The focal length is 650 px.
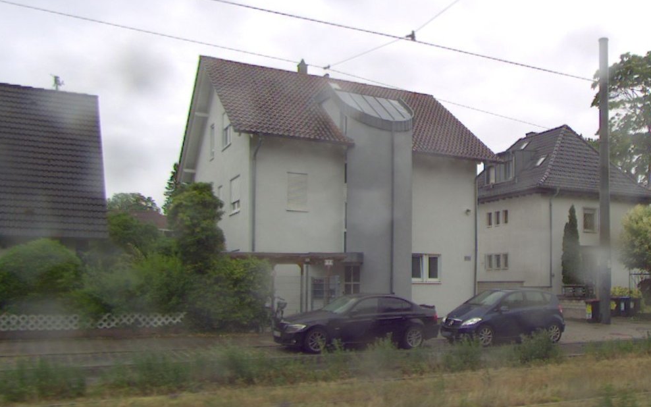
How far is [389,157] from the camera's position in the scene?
2595cm

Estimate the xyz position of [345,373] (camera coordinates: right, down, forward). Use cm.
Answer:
(34, 271, 1068)

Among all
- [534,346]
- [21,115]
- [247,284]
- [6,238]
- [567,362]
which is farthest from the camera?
[21,115]

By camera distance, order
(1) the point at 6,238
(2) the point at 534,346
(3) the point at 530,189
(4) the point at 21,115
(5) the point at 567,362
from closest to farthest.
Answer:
(5) the point at 567,362, (2) the point at 534,346, (1) the point at 6,238, (4) the point at 21,115, (3) the point at 530,189

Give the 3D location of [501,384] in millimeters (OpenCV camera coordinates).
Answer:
(2377, 2332, 8350)

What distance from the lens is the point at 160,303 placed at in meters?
19.2

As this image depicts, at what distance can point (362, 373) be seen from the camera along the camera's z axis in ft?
34.4

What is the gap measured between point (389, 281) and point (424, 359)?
45.6 feet

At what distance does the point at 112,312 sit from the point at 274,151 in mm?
9495

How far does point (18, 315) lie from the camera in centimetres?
1795

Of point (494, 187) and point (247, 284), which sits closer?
point (247, 284)

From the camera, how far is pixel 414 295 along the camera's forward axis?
90.6ft

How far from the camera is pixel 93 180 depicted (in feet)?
82.1

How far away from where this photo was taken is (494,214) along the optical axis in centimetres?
3815

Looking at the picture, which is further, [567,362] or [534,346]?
[534,346]

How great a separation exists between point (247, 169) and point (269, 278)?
5.79 m

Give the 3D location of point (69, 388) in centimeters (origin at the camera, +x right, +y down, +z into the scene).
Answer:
(-342, 243, 918)

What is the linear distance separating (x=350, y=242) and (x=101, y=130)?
10.7 metres

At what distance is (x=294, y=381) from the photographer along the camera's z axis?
9.45 meters

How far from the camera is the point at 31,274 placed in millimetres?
20466

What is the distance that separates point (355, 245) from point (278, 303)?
3.70 meters

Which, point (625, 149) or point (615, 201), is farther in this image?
point (625, 149)

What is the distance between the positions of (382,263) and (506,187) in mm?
13701
